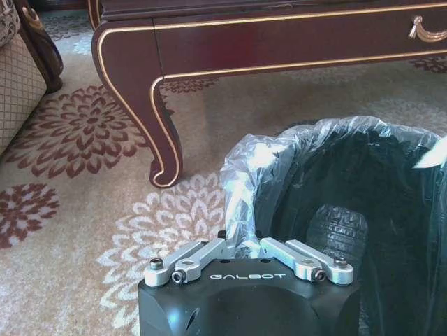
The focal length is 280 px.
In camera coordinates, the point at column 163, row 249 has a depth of 0.63 meters.
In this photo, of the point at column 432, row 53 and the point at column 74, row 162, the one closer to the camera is the point at column 432, row 53.
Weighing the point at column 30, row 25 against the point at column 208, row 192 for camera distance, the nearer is the point at column 208, row 192.
